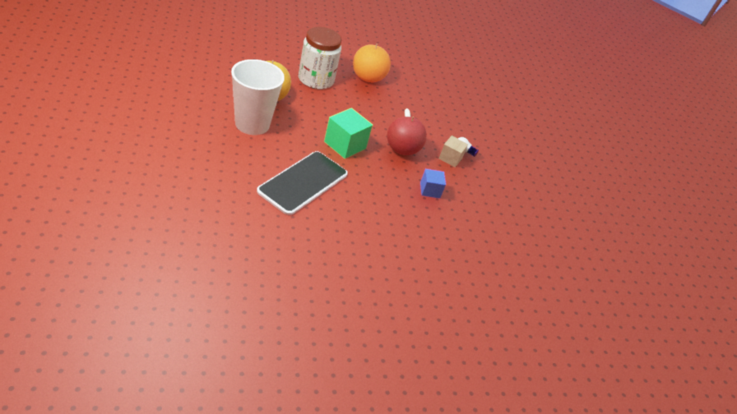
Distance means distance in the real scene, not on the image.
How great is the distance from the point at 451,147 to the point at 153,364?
662 millimetres

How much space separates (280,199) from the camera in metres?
1.020

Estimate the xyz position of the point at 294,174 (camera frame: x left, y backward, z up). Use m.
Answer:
(0.127, -1.070, 0.056)

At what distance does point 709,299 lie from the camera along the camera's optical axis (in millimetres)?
1090

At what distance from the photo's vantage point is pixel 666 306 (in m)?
1.053

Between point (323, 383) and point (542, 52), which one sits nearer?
point (323, 383)

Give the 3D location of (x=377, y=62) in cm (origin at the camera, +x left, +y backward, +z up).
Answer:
(-2.0, -128.9, 29.9)

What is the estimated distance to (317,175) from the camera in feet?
3.548

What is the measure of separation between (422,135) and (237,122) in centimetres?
33.9

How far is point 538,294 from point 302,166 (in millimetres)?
453

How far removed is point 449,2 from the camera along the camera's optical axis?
1.711 meters

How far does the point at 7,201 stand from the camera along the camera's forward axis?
2.972 feet

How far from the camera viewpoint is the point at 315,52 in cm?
121.5

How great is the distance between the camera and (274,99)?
1089 millimetres

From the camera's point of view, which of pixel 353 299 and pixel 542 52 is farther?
pixel 542 52

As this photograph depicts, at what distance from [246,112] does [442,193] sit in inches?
14.74

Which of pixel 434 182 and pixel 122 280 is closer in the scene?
pixel 122 280
